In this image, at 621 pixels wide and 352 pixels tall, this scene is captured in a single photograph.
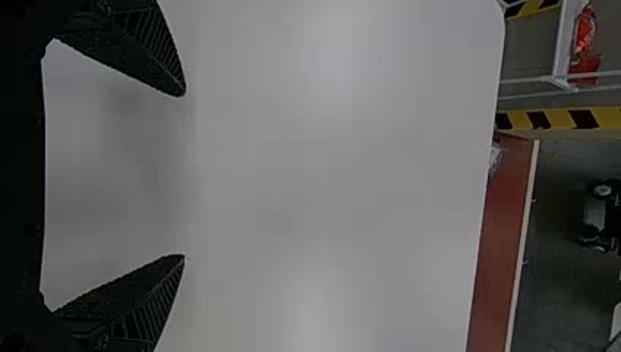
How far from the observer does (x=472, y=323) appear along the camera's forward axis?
2163 millimetres

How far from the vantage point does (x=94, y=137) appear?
17.4 cm

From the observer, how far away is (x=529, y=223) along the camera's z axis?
2.560 m

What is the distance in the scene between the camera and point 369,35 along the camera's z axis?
27.9cm

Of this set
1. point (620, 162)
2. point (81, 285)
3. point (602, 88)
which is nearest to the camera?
point (81, 285)

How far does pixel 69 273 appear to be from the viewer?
0.572 feet

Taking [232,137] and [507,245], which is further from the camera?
[507,245]

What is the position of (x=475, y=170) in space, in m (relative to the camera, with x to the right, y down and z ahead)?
(0.208, -0.005, 0.399)

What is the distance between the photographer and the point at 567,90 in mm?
1499

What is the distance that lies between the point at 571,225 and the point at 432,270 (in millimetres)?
3812

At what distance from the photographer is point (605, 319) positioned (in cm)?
442.1

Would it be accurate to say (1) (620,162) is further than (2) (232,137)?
Yes

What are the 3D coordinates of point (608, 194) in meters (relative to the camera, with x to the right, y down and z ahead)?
(3.108, 0.205, 3.278)

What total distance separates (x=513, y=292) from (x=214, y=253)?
2.980 metres

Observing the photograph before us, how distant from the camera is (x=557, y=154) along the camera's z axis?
276.6 centimetres

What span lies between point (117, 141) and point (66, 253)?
0.067 m

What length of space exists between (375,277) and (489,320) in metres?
2.558

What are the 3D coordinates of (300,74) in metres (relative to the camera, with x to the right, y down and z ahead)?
(-0.007, -0.077, 0.243)

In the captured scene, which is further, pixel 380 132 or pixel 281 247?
pixel 380 132

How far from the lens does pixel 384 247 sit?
31.9cm

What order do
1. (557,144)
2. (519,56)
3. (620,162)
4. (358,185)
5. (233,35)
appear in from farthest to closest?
(620,162) → (557,144) → (519,56) → (358,185) → (233,35)

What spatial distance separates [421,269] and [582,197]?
4.007 metres

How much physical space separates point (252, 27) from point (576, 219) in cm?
418.0
